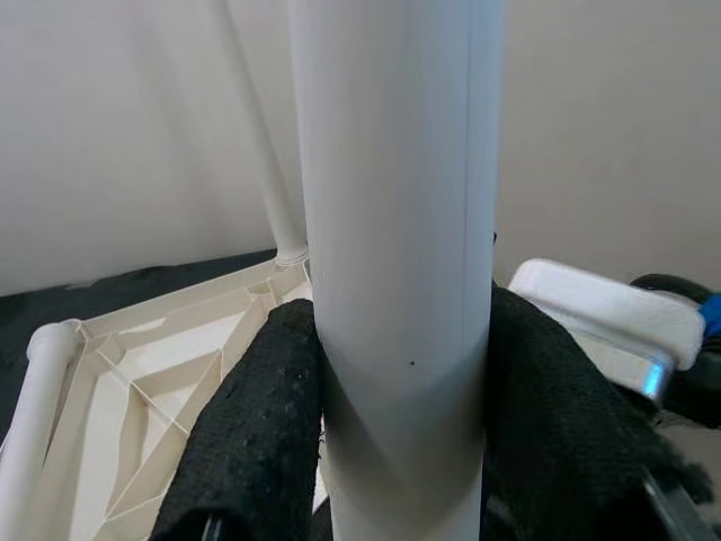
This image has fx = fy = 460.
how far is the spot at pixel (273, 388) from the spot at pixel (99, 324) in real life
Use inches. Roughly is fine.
approximately 26 inches
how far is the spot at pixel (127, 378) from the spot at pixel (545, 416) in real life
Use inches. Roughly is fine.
approximately 24 inches
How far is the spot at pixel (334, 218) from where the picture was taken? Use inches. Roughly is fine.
approximately 3 inches
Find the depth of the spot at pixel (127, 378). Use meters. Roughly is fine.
approximately 0.57 meters
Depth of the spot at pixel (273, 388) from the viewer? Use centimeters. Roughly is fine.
approximately 6 centimeters
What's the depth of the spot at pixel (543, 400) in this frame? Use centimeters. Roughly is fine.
approximately 6 centimeters
